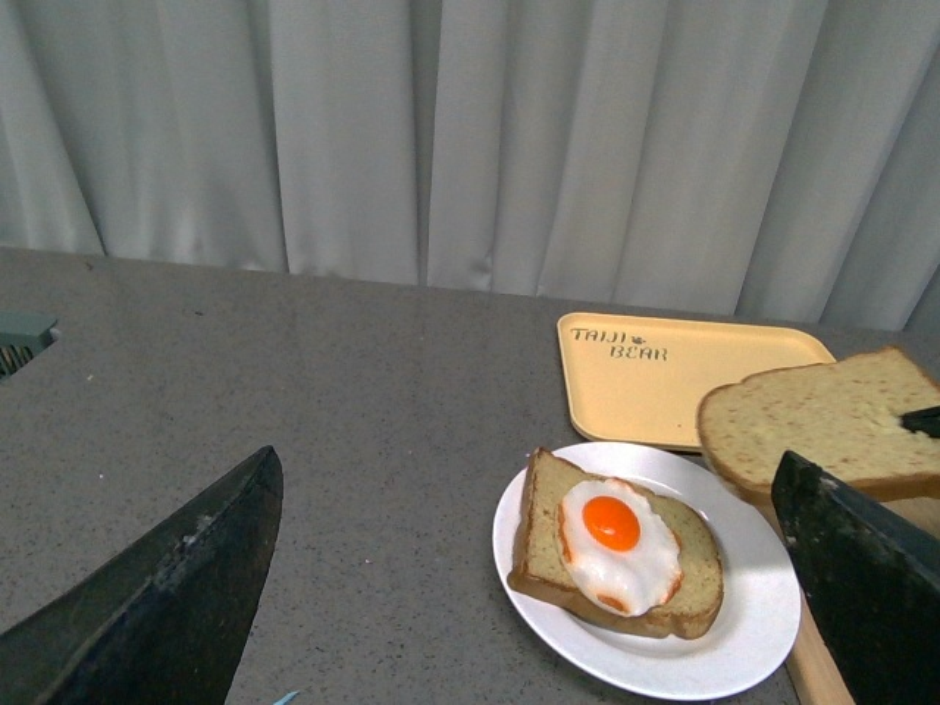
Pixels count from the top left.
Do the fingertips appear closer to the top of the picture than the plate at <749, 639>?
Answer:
Yes.
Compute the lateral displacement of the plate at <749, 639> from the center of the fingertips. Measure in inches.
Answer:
About 6.3 inches to the right, I think.
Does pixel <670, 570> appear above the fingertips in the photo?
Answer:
No.
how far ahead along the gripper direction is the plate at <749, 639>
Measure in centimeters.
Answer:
14.1 centimeters in the pointing direction.
